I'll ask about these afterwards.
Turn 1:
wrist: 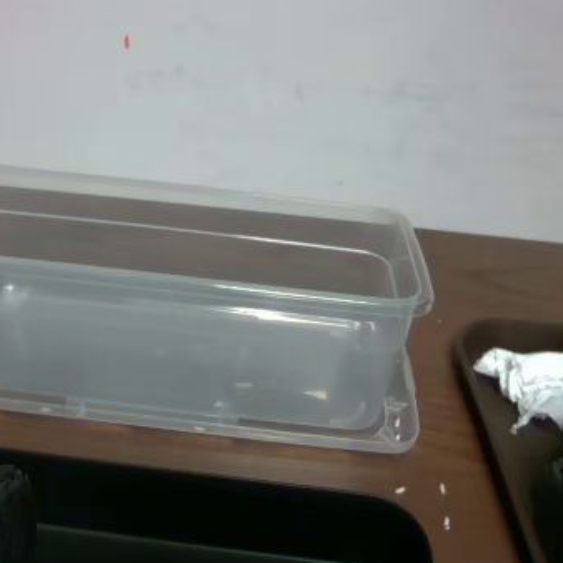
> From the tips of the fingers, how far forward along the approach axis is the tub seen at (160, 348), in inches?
about 7.7 inches
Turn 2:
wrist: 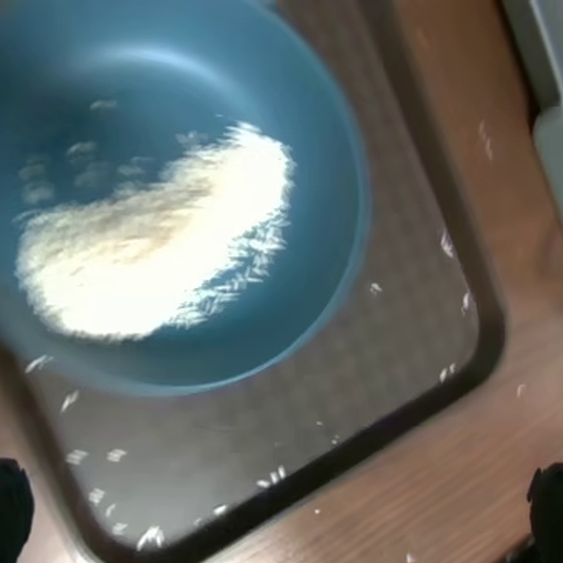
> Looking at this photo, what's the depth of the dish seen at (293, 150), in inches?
about 12.1 inches
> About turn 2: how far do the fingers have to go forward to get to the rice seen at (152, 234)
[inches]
about 8.0 inches
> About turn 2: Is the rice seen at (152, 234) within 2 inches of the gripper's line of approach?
no
